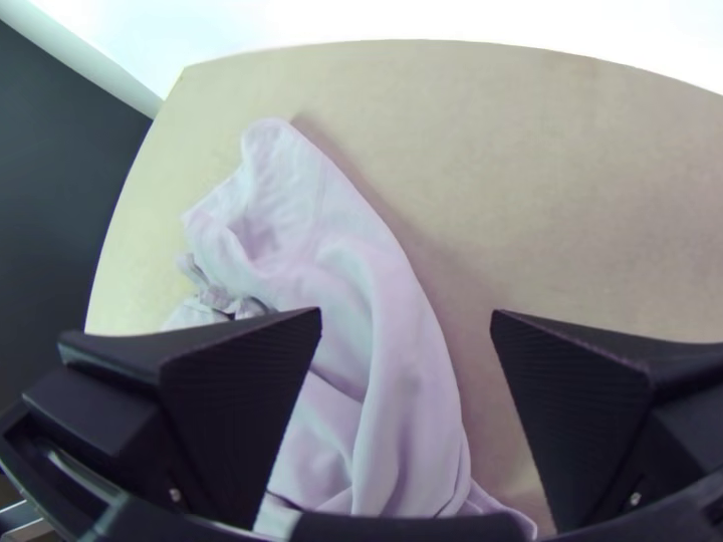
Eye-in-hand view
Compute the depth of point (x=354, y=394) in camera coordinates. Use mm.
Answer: 179 mm
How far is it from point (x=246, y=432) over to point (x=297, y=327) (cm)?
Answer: 3.6 cm
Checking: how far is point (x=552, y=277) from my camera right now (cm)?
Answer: 15.3 cm
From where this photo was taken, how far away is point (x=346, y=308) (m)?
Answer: 0.185 m
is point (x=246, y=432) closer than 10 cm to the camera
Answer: Yep
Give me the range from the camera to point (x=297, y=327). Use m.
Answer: 0.101 m
